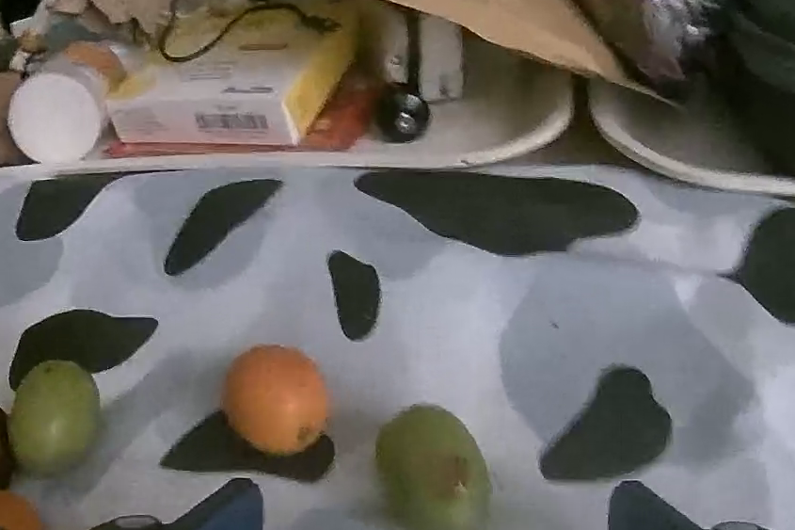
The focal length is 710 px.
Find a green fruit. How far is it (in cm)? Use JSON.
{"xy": [432, 484], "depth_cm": 16.9}
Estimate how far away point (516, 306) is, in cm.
22.4
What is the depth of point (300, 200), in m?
0.262
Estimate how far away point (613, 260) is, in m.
0.235
